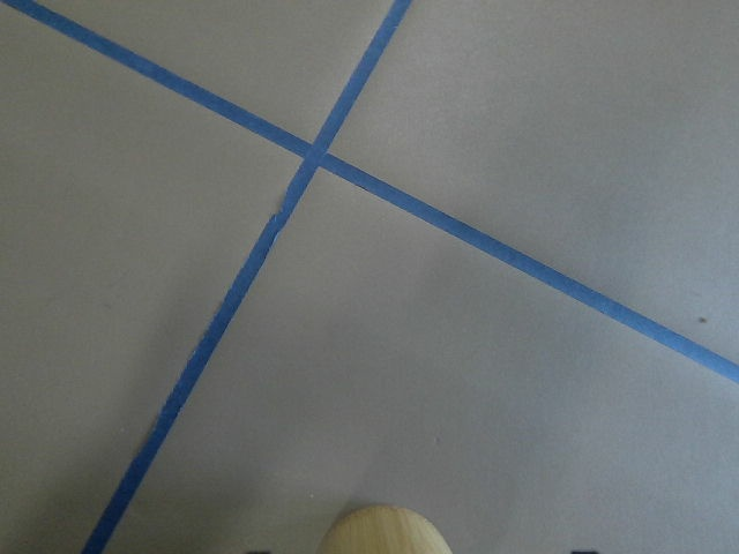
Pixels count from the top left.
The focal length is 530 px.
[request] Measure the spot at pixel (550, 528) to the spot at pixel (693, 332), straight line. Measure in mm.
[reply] 149
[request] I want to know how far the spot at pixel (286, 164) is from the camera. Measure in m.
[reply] 0.330
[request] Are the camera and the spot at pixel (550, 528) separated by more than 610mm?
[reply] no
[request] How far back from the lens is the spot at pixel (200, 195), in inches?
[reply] 12.8
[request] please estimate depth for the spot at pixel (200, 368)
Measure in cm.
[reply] 31.2
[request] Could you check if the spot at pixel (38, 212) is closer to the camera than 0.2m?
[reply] no
